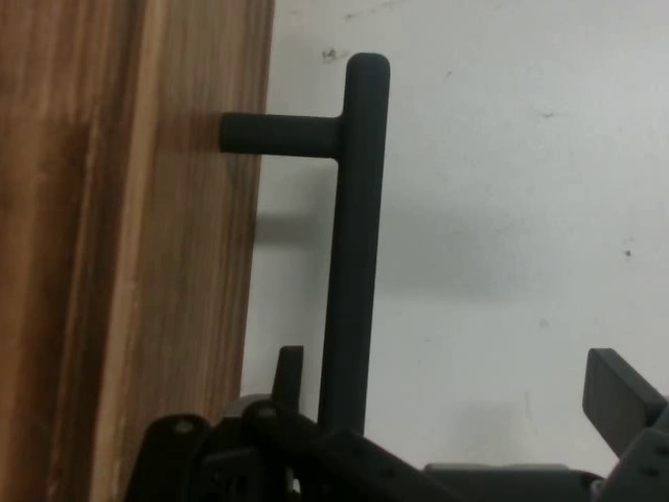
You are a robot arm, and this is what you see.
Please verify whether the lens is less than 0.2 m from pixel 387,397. Nope
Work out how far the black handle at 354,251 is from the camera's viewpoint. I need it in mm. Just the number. 218
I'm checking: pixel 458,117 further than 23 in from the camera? Nope
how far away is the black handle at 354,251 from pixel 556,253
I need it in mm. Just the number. 103
